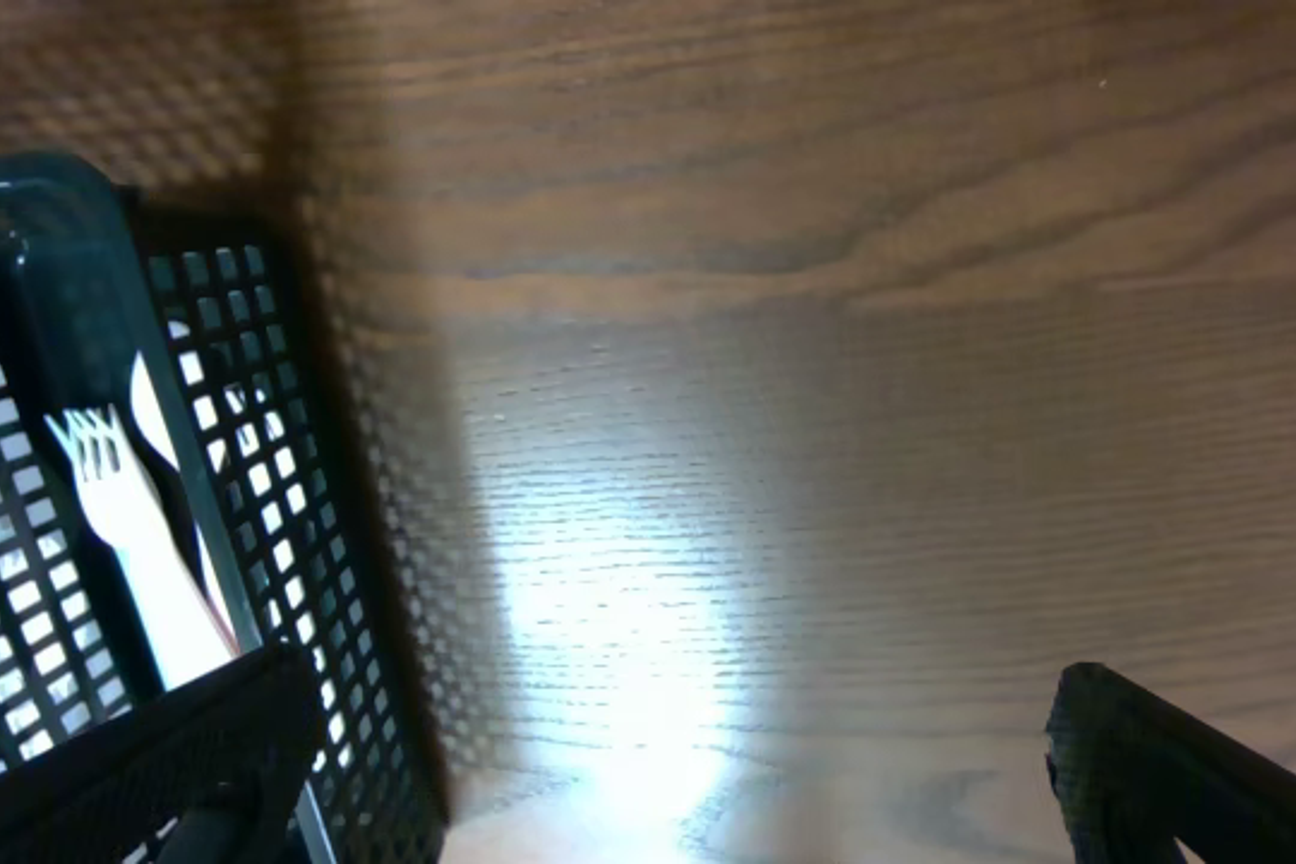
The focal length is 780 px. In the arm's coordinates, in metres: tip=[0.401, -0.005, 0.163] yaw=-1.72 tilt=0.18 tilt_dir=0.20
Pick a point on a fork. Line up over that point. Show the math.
Fork: at (118, 495)
Spot straight below the gripper: (713, 398)
Offset right in the picture ≈ -0.209 m
Offset up in the picture ≈ -0.036 m
Picture right, in the arm's axes = (cos(yaw), sin(yaw)) = (cos(-1.72), sin(-1.72)) = (-0.149, -0.989)
Picture up, in the arm's axes = (-sin(yaw), cos(yaw)) = (0.989, -0.149)
Move = offset right * picture right + offset up * picture up = -0.209 * (-0.149, -0.989) + (-0.036) * (0.989, -0.149) = (-0.004, 0.212) m
New position = tip + move = (0.401, -0.005) + (-0.004, 0.212) = (0.397, 0.207) m
Distance to move = sqrt((-0.004)^2 + 0.212^2) = 0.212 m
Lined up before moving (within 0.02 m)? 0.212 >= 0.02, so no
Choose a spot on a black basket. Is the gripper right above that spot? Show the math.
Black basket: at (44, 310)
Spot straight below the gripper: (713, 398)
Offset right in the picture ≈ -0.233 m
Offset up in the picture ≈ 0.027 m
Picture right, in the arm's axes = (cos(yaw), sin(yaw)) = (cos(-1.72), sin(-1.72)) = (-0.149, -0.989)
Picture up, in the arm's axes = (-sin(yaw), cos(yaw)) = (0.989, -0.149)
Move = offset right * picture right + offset up * picture up = -0.233 * (-0.149, -0.989) + 0.027 * (0.989, -0.149) = (0.061, 0.226) m
New position = tip + move = (0.401, -0.005) + (0.061, 0.226) = (0.462, 0.221) m
Distance to move = sqrt(0.061^2 + 0.226^2) = 0.234 m
Lined up (within 0.02 m)? 0.234 >= 0.02, so no
